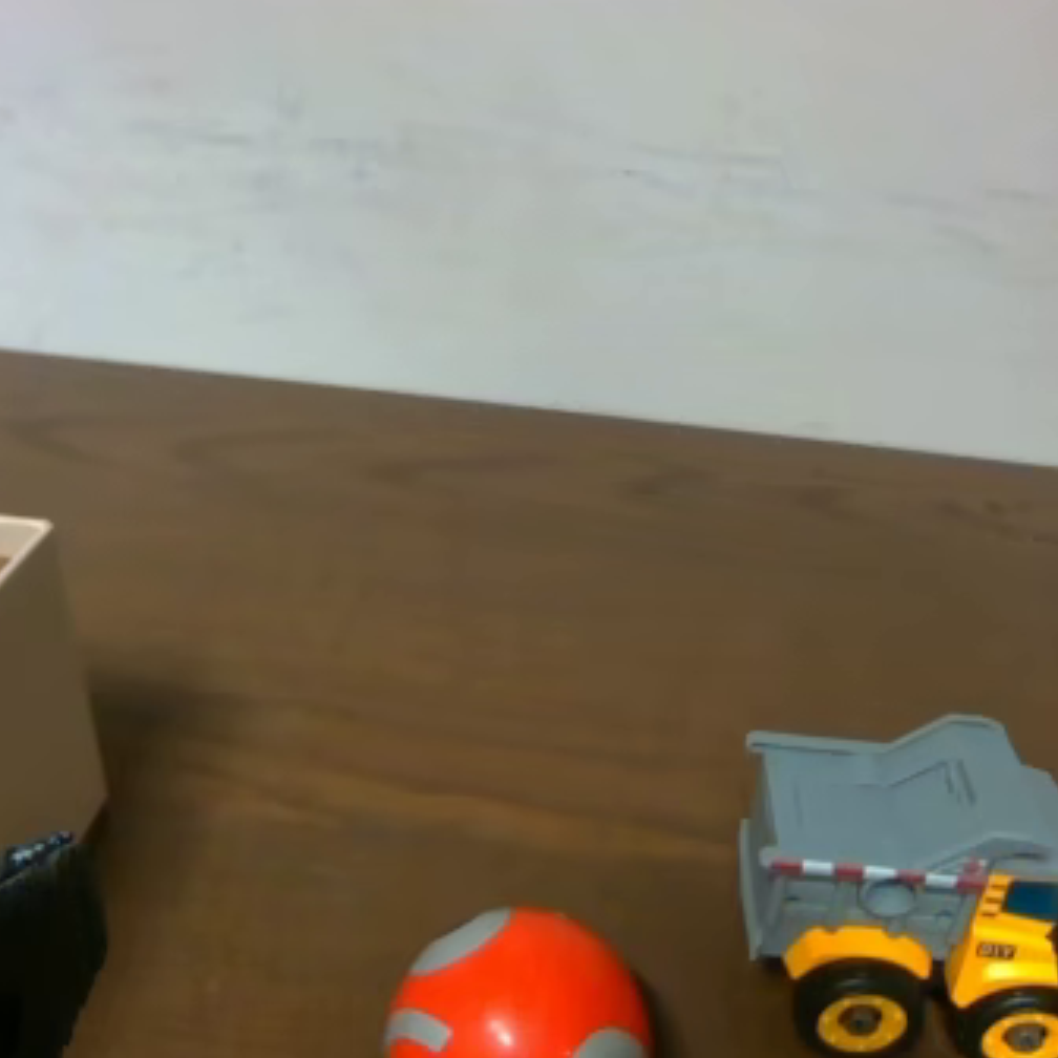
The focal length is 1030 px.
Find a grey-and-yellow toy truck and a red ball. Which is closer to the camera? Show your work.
Grey-and-yellow toy truck: pixel (911, 839), depth ≈ 24.7 cm
Red ball: pixel (521, 1021), depth ≈ 20.9 cm
Depths: 20.9 < 24.7
Closer to the camera: red ball
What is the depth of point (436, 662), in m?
0.40
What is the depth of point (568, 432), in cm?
58.4
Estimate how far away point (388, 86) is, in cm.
52.5
